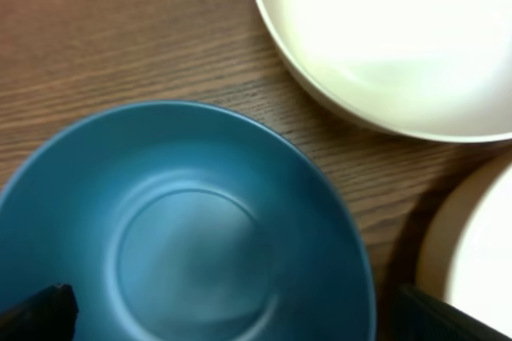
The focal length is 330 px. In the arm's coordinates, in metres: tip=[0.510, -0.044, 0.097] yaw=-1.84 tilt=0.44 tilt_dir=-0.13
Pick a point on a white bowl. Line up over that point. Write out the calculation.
White bowl: at (432, 69)
Spot straight below the gripper: (239, 243)
Gap right in the picture ~ 0.108 m
Gap up in the picture ~ 0.100 m
Picture right, in the arm's axes = (cos(yaw), sin(yaw)) = (cos(-1.84), sin(-1.84)) = (-0.266, -0.964)
Picture up, in the arm's axes = (-sin(yaw), cos(yaw)) = (0.964, -0.266)
Move = gap right * picture right + gap up * picture up = 0.108 * (-0.266, -0.964) + 0.100 * (0.964, -0.266) = (0.068, -0.131) m
New position = tip + move = (0.510, -0.044) + (0.068, -0.131) = (0.578, -0.175) m
Length of the move = sqrt(0.068**2 + (-0.131)**2) = 0.148 m
Lined up to begin with (within 0.02 m)? 0.148 >= 0.02, so no
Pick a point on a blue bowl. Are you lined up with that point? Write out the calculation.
Blue bowl: at (167, 210)
Spot straight below the gripper: (239, 243)
Gap right in the picture ~ -0.043 m
Gap up in the picture ~ 0.018 m
Picture right, in the arm's axes = (cos(yaw), sin(yaw)) = (cos(-1.84), sin(-1.84)) = (-0.266, -0.964)
Picture up, in the arm's axes = (-sin(yaw), cos(yaw)) = (0.964, -0.266)
Move = gap right * picture right + gap up * picture up = -0.043 * (-0.266, -0.964) + 0.018 * (0.964, -0.266) = (0.029, 0.037) m
New position = tip + move = (0.510, -0.044) + (0.029, 0.037) = (0.539, -0.007) m
Length of the move = sqrt(0.029**2 + 0.037**2) = 0.047 m
Lined up (within 0.02 m)? 0.047 >= 0.02, so no
